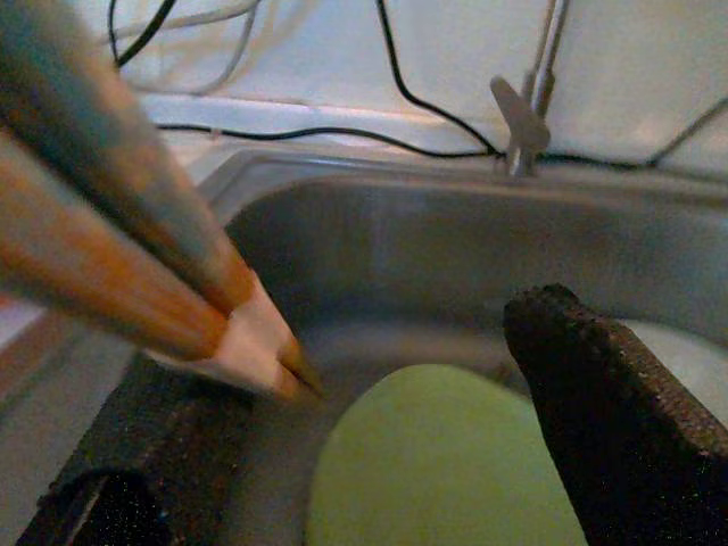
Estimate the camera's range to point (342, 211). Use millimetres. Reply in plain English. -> The estimated depth of point (342, 211) from the camera is 380 millimetres.
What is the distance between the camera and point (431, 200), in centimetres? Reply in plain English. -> The camera sees point (431, 200) at a depth of 39.3 centimetres.
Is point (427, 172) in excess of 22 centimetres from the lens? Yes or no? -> Yes
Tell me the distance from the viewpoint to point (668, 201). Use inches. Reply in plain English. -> The camera sees point (668, 201) at a depth of 15.7 inches.
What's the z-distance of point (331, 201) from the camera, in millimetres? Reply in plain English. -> Point (331, 201) is at a depth of 374 millimetres.
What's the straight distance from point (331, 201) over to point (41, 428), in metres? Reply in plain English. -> Measured in 3D, the distance from point (331, 201) to point (41, 428) is 0.276 metres.
